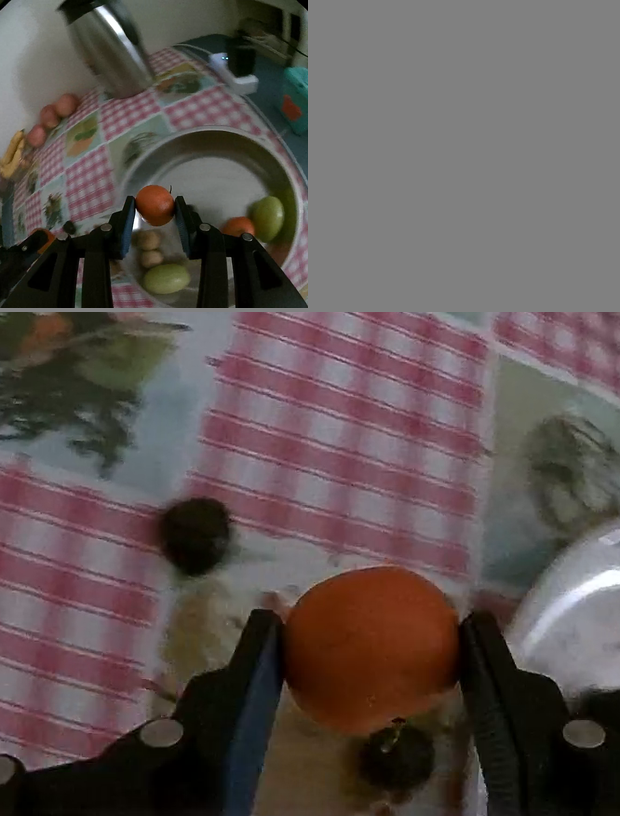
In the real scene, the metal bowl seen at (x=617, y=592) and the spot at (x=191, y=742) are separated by 248 mm, point to point.
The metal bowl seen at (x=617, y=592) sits 259 mm from the camera.
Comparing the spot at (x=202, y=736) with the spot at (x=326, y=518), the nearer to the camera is the spot at (x=202, y=736).
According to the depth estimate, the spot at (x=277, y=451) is 219 mm from the camera.
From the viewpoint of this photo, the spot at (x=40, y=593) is 186 mm away.
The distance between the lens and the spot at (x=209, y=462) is 210 mm.
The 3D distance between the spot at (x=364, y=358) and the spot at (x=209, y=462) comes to 84 mm.
